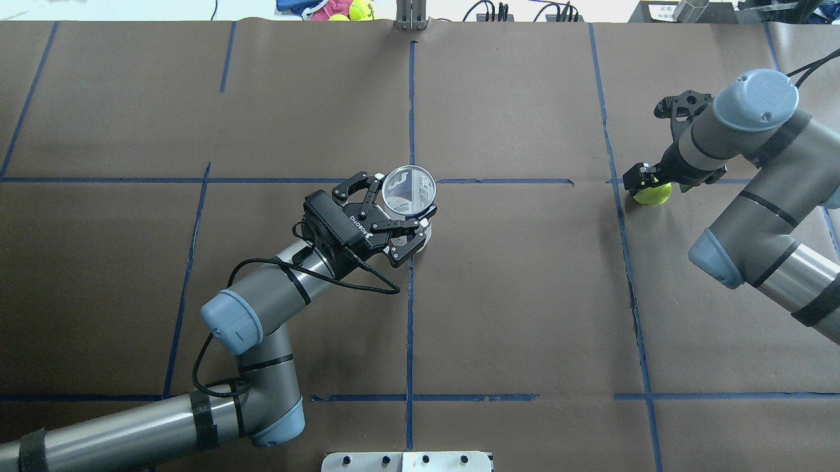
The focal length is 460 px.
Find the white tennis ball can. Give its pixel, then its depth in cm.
(407, 190), 74.2 cm
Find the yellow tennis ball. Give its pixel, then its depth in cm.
(654, 196), 83.4 cm
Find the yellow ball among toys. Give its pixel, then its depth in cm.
(359, 10), 111.3 cm
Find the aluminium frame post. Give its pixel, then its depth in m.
(410, 14), 0.990 m
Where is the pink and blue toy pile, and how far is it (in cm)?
(310, 10), 116.3 cm
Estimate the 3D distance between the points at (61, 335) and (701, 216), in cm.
117.3
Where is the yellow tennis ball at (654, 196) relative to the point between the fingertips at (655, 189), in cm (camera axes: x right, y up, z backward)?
-1.0, -1.3, 1.5
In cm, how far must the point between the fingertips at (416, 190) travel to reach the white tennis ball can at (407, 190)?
6.7
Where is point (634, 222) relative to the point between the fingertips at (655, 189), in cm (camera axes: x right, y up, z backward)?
-3.2, -6.0, -1.8
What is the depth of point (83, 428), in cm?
53.0
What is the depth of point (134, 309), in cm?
80.1
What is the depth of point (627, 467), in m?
0.721
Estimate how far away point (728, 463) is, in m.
0.729
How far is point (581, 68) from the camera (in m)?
0.995
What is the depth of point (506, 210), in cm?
88.0
